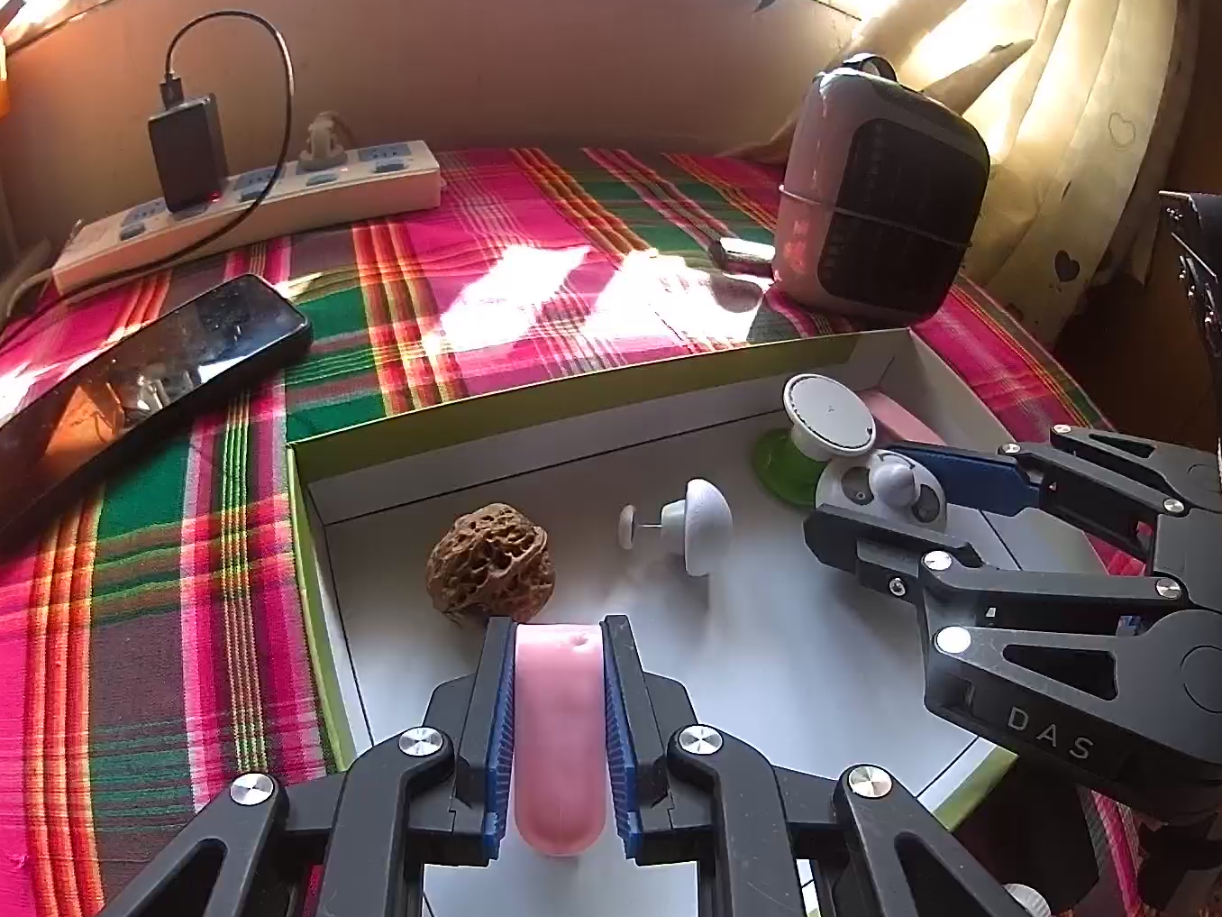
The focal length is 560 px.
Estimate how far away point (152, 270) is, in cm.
24.5
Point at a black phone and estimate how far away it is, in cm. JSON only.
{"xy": [202, 353], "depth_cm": 18.4}
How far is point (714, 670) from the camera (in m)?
0.138
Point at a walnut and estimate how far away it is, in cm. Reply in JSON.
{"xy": [492, 564], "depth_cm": 12.4}
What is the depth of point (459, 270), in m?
0.247
